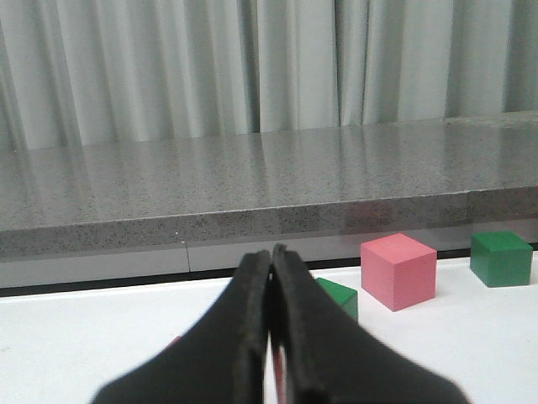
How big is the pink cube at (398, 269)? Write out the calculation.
True span ≈ 9.3 cm
Opposite edges: (398, 233), (398, 309)
Span in pixels = 309 − 233 = 76 px
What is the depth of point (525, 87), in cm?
115.7
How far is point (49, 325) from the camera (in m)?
0.496
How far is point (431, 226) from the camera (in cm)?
55.2
